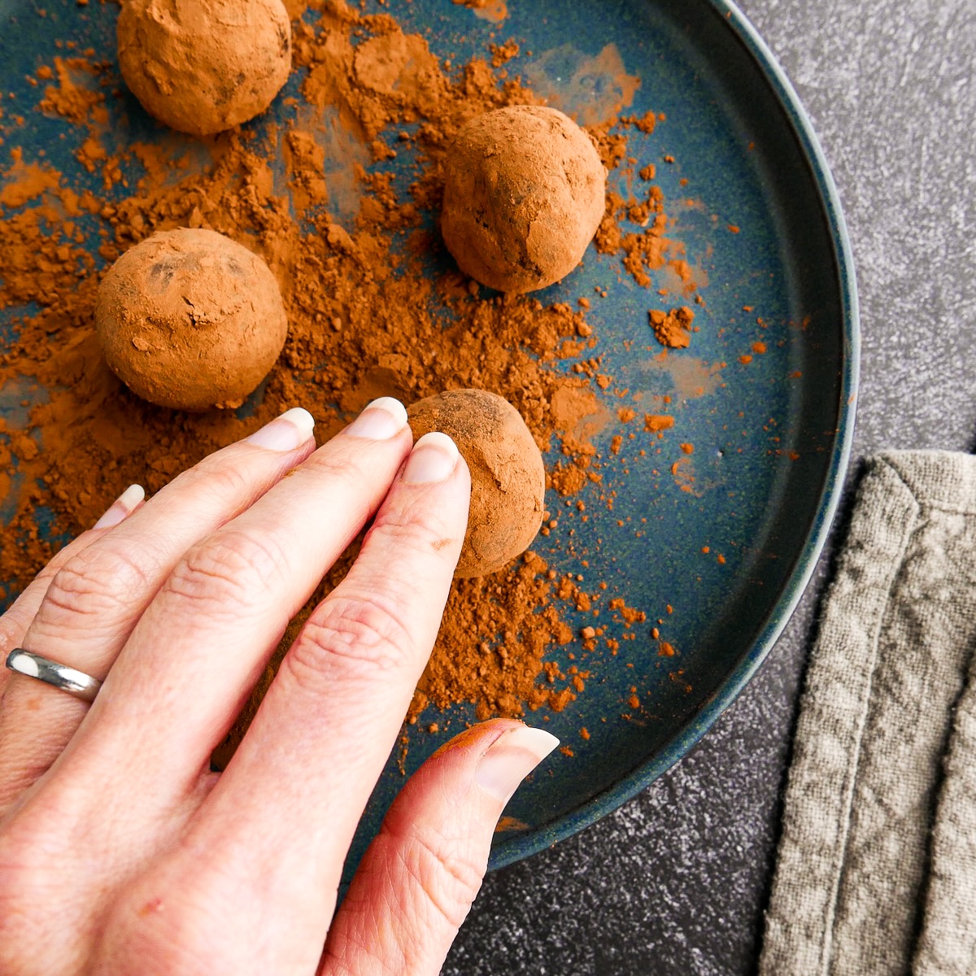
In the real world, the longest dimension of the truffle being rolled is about 1.1 in.
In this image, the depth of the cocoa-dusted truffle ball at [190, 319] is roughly 6.1 in.
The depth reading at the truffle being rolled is 6.0 in.
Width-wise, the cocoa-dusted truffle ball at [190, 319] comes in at 1.1 in.
